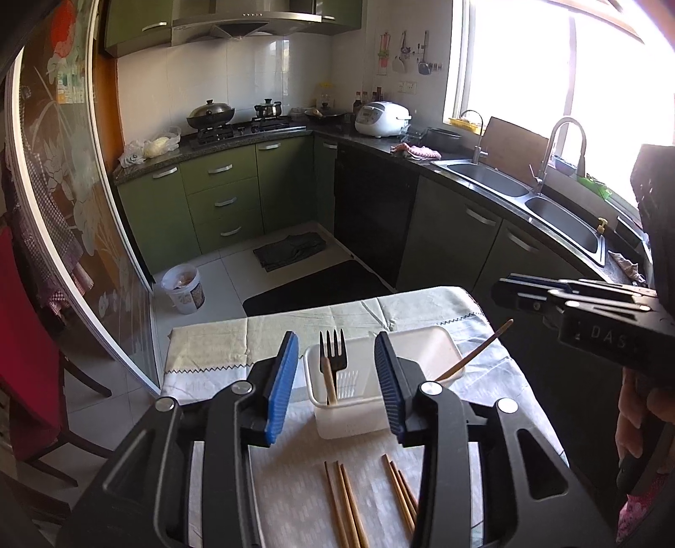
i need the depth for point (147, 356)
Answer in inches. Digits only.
35.9
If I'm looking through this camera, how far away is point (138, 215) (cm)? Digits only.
115.2
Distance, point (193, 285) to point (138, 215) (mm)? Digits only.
558
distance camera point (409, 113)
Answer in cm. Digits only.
142.0
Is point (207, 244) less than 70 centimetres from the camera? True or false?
False.
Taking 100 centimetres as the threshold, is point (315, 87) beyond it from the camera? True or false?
True.
